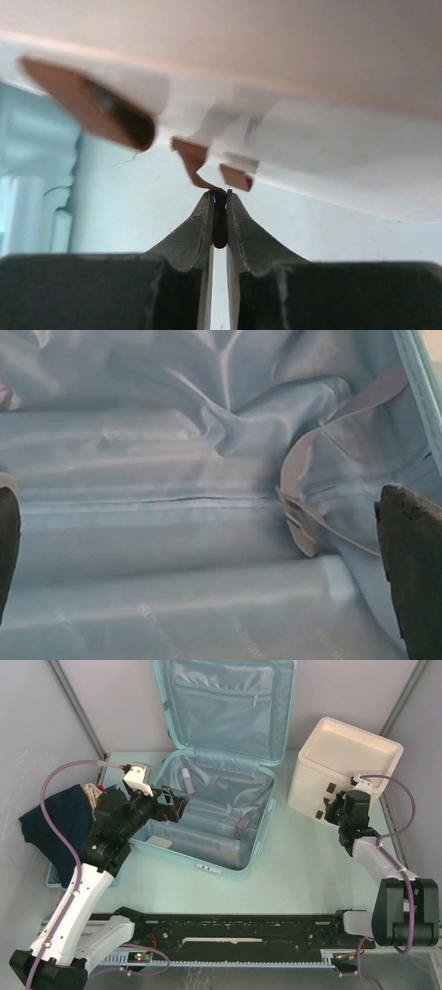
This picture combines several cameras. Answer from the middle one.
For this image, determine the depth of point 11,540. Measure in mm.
Depth: 145 millimetres.
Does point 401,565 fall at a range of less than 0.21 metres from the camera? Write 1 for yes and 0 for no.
1
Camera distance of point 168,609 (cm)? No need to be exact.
Maybe 42 centimetres.
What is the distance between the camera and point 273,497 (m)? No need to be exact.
Close to 0.49 metres.
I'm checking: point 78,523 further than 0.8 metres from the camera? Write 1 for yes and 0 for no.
0
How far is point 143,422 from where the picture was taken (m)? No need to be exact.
Roughly 0.47 metres from the viewpoint.
